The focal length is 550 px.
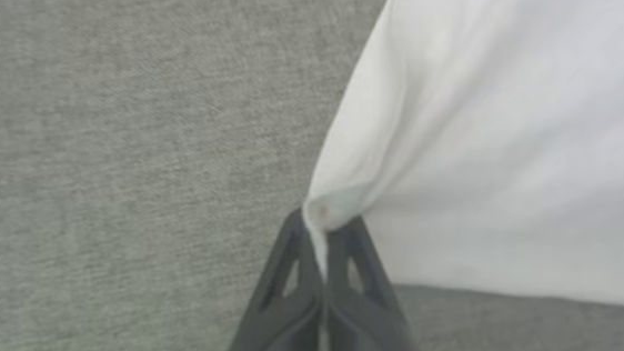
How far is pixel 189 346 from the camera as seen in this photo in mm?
119

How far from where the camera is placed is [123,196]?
12.9 centimetres

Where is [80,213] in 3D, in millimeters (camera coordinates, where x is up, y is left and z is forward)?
(-9, 54, 128)

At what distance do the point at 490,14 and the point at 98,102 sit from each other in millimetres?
97

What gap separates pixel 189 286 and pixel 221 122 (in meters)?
0.040

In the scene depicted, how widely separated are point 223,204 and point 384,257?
39 millimetres

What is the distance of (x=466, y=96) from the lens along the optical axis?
117 millimetres

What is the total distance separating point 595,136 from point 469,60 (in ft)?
0.105

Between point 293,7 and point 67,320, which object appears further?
point 293,7

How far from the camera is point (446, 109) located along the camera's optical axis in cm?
11.5

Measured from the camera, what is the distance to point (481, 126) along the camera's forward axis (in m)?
0.116

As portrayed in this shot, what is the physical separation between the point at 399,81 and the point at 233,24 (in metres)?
0.052

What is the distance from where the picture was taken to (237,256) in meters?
0.125

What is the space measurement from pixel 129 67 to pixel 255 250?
5.8 centimetres

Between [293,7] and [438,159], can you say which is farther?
[293,7]

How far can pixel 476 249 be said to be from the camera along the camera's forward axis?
11.9 centimetres

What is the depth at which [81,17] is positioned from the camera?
5.77 inches

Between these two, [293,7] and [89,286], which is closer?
[89,286]

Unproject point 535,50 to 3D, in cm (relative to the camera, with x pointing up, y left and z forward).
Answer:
(2.8, -5.0, 11.9)

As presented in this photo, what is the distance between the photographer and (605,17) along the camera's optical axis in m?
0.119

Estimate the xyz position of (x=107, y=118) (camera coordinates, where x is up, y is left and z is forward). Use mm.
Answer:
(14, 50, 136)
